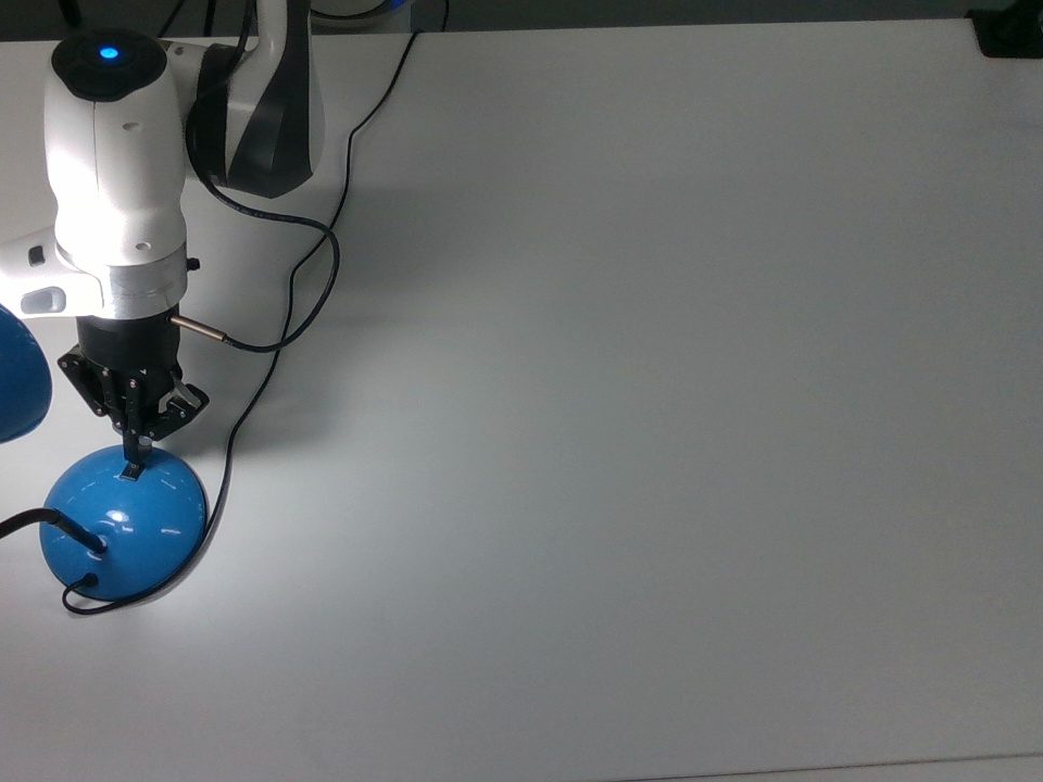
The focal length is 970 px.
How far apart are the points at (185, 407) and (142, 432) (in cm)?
6.3
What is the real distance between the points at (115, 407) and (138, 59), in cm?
29.4
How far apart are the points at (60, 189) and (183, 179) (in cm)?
7.8
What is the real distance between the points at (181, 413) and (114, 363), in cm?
6.8
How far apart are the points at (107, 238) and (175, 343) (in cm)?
12.4
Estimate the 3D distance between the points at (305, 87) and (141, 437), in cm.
31.9
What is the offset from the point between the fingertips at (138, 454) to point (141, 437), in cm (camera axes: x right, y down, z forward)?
1.1, -1.6, -2.9
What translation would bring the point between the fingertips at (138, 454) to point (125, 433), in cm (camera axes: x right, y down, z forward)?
-0.2, -1.9, -3.0
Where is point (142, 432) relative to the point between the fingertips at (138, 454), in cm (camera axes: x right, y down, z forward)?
1.5, -2.0, -3.9
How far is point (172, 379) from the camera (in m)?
0.755
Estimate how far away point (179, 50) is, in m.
0.676
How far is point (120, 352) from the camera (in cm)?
70.8
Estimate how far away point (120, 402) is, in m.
0.780
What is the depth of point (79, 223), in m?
0.633
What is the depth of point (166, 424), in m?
0.773
